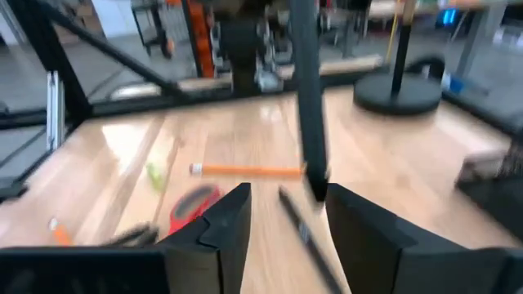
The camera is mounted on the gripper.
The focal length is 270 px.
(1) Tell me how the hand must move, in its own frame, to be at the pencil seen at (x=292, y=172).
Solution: right 2.9 centimeters, down 9.9 centimeters and forward 22.5 centimeters
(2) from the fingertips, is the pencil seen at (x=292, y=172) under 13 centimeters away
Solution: no
